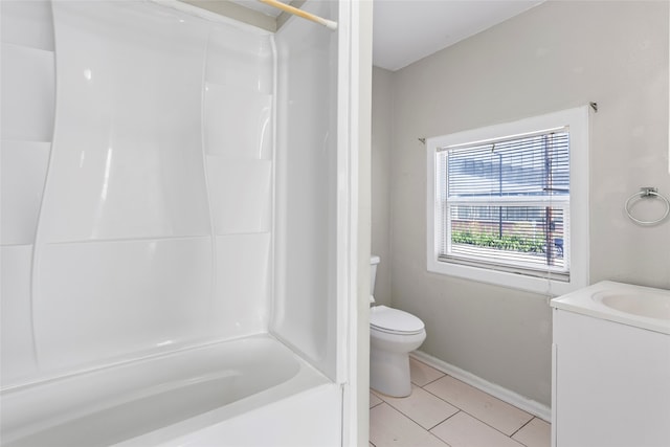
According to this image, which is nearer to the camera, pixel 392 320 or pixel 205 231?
pixel 205 231

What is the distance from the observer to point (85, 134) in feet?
4.22

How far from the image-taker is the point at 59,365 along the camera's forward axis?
1241mm

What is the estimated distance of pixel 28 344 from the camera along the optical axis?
1.19 metres

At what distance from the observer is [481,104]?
229 centimetres

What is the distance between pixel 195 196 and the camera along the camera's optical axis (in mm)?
1500

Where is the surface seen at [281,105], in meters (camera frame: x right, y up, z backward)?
(-0.27, 0.59, -1.65)

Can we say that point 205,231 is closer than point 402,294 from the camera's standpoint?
Yes

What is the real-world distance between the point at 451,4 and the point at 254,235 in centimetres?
180

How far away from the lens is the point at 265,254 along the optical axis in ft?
5.50

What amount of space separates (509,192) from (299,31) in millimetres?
1668

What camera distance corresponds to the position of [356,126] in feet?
3.85

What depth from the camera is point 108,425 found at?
1.23m

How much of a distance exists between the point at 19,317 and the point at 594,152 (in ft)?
8.77

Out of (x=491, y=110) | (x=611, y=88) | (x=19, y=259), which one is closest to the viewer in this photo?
(x=19, y=259)

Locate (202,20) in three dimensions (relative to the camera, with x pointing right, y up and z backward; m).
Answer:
(-0.58, 0.88, -1.45)

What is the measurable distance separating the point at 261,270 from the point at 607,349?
1.47m

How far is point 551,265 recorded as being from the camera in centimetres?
202

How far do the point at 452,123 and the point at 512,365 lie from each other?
1.71 m

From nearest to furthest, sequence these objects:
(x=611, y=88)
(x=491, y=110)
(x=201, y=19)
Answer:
(x=201, y=19) < (x=611, y=88) < (x=491, y=110)

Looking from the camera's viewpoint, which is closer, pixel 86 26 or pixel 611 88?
pixel 86 26

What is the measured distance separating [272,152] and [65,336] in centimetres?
113

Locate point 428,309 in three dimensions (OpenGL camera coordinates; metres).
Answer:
(0.75, -0.68, -2.65)
